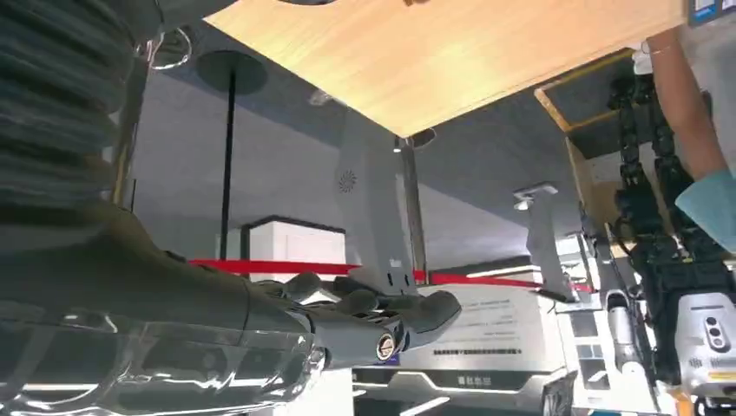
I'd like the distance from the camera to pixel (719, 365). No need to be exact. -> The range from the camera to pixel (719, 365) is 145 centimeters.
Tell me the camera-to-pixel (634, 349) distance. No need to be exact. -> Looking through the camera, pixel (634, 349) is about 162 centimeters away.
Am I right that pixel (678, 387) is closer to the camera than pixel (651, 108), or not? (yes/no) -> Yes
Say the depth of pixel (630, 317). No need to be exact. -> Pixel (630, 317) lies at roughly 164 centimeters from the camera.
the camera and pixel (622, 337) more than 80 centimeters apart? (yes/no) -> Yes
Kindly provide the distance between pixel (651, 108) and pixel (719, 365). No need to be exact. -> The segment joining pixel (651, 108) and pixel (719, 365) has a length of 116 centimeters.
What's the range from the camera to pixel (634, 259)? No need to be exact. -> The distance from the camera to pixel (634, 259) is 174 centimeters.
